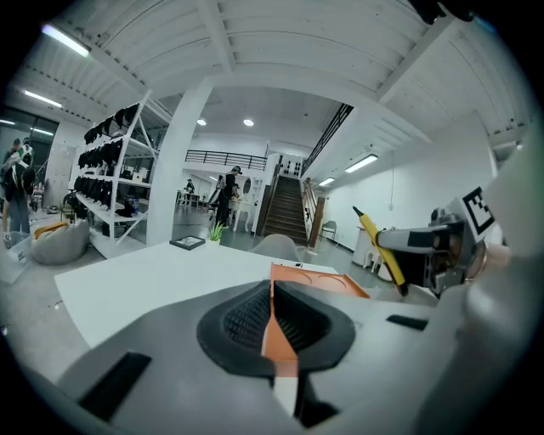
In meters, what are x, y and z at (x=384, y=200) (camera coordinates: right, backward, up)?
(2.558, -2.346, 0.383)

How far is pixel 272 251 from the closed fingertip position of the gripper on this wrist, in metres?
1.001

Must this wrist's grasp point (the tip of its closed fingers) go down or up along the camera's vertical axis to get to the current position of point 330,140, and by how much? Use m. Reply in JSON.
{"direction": "up", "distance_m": 2.043}

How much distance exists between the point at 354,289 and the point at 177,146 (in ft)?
6.471

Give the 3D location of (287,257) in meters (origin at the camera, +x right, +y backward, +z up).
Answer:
(0.136, -1.050, -0.339)

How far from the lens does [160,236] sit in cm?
129.0

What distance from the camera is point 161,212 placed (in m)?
1.264

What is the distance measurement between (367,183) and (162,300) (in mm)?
4154

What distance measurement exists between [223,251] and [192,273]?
0.738 feet

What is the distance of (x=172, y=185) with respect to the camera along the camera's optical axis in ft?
4.362

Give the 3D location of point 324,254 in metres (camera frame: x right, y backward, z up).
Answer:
(1.181, -2.702, -0.825)

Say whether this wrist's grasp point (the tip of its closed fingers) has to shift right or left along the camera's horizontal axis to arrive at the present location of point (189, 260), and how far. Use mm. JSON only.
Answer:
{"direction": "left", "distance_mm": 304}

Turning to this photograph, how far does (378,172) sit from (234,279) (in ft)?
12.580

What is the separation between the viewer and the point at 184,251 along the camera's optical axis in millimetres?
457

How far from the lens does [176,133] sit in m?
1.179

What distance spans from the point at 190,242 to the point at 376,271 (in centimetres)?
292.7

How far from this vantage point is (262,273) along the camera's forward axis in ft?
1.474

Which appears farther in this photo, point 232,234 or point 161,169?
point 232,234

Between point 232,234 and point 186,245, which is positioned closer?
point 186,245

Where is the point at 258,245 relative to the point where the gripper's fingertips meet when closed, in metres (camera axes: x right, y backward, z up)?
(-0.118, -0.979, -0.183)

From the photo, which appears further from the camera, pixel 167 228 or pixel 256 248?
pixel 167 228

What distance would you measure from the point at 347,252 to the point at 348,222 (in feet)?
3.326

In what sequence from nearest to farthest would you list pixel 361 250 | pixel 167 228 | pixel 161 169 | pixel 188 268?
pixel 188 268, pixel 161 169, pixel 167 228, pixel 361 250

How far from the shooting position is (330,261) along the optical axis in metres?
2.307

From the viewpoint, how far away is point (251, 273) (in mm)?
431

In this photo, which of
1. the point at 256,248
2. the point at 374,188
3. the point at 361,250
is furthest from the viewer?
the point at 374,188

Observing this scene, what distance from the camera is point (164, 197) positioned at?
4.155 feet
